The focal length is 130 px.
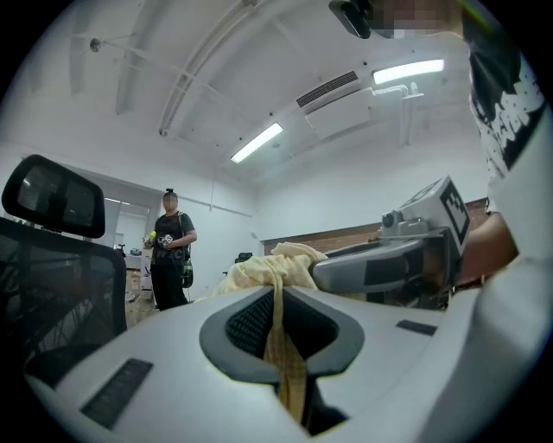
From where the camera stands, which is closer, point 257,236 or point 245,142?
point 245,142

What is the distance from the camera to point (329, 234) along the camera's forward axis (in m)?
2.67

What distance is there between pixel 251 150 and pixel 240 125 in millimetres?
687

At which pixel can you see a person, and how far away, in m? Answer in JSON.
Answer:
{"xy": [170, 251], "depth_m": 1.274}

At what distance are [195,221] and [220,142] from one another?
191.1cm

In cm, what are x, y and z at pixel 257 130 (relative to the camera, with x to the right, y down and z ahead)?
(-34.1, -192.3, 241.9)

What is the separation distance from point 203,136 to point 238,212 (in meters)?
2.10

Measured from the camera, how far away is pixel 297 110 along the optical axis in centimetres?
190.7

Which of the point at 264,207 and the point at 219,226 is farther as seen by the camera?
the point at 264,207

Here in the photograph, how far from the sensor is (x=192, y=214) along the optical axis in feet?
8.37

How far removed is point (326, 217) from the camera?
8.847 feet

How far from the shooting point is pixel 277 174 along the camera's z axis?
12.075 feet

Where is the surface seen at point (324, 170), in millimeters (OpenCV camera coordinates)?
(1177, -1196, 2821)

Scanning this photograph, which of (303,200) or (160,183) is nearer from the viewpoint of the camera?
(160,183)

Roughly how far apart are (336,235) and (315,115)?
2.22 metres

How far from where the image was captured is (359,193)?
2.30 metres

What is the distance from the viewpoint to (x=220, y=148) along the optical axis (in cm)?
284.1

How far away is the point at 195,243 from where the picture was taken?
8.241 feet
